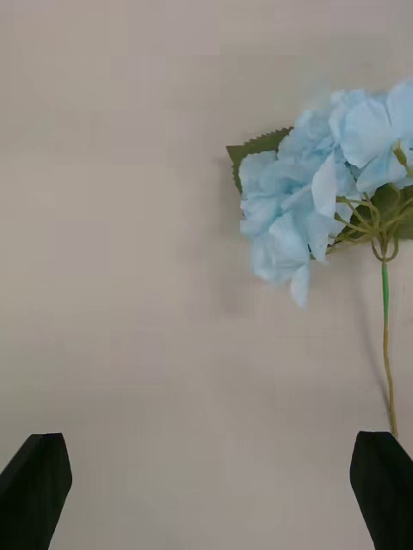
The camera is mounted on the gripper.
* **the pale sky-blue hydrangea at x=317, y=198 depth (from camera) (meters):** 0.174
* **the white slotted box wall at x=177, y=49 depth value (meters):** can't see any white slotted box wall
